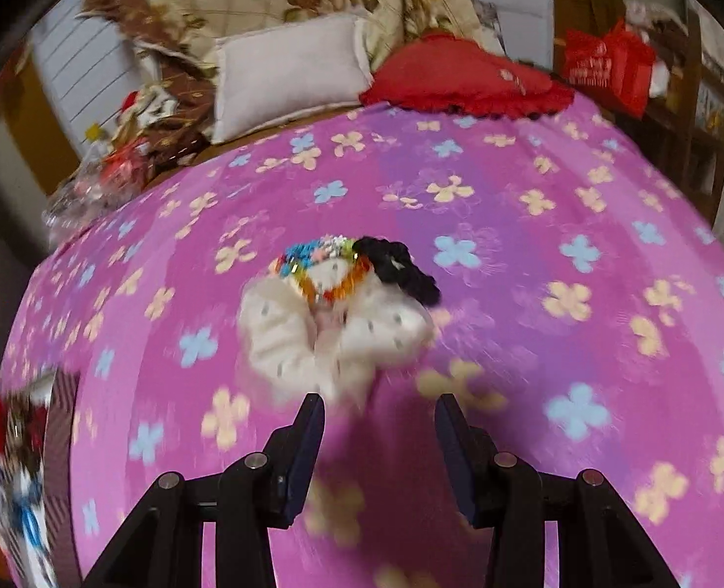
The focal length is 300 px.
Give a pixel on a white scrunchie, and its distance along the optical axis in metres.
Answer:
(333, 336), 0.163 metres

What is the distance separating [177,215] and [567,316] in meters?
0.47

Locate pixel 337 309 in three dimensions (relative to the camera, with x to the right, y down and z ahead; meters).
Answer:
(-0.014, 0.009, 0.176)

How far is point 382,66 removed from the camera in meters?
0.56

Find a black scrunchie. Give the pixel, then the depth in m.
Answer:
(402,267), 0.173 m

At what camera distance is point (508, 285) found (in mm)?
200

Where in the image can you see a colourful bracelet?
(324, 267)

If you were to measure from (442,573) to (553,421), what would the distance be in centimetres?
10.6

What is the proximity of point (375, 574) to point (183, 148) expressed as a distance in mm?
870

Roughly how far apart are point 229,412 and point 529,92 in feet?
1.94

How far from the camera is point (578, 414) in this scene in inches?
5.33

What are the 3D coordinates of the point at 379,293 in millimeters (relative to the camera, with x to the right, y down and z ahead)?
(10, -1, 175)

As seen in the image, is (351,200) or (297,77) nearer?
(351,200)

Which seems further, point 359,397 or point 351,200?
point 351,200

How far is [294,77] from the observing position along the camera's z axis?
569 mm

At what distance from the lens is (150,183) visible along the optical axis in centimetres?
63.6

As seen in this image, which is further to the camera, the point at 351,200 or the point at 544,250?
the point at 351,200

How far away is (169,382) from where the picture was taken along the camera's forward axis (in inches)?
8.01

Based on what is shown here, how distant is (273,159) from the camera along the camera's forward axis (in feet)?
1.30

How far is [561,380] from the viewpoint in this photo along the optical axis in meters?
0.15
